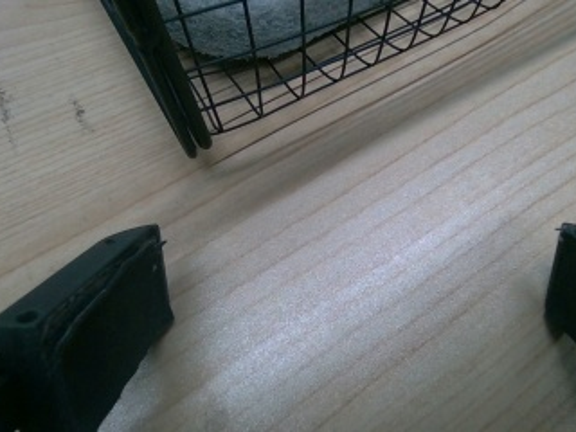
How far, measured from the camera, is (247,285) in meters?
0.103

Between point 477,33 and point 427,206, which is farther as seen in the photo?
point 477,33

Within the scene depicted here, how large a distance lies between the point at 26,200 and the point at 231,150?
0.201 feet

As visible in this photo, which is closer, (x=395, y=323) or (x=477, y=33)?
(x=395, y=323)

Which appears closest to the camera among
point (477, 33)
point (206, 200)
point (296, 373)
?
point (296, 373)

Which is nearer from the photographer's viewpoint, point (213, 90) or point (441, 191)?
point (441, 191)

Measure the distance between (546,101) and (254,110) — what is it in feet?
0.316

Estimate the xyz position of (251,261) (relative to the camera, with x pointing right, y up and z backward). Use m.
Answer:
(-0.010, -0.012, -0.106)

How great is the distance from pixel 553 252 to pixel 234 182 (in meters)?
0.091

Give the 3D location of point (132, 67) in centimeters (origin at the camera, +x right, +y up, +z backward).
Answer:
(-5.4, 5.2, -14.1)

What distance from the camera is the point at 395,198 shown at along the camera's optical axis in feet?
0.365

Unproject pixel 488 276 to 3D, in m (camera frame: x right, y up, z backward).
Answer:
(0.053, -0.016, -0.099)

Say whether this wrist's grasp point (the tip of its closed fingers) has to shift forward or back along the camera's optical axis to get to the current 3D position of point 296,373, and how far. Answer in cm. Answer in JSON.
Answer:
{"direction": "back", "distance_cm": 2.0}

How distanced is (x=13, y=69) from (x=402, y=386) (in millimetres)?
162

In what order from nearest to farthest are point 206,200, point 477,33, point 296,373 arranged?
1. point 296,373
2. point 206,200
3. point 477,33

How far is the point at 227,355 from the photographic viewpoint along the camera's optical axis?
96mm

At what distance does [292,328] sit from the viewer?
0.320 feet

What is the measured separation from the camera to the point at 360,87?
0.428 ft

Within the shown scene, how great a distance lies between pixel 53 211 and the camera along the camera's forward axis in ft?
0.384

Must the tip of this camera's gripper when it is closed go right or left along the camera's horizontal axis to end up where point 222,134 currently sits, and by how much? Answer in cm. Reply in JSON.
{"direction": "left", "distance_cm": 3.8}

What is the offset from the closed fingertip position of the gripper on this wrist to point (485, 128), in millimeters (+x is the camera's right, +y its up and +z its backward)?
(45, 35, -7)

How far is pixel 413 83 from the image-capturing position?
0.130 m

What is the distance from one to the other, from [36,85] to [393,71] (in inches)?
4.83

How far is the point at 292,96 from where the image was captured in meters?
0.130

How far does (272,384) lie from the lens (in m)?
0.092

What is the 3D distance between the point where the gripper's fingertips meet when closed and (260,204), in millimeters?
28
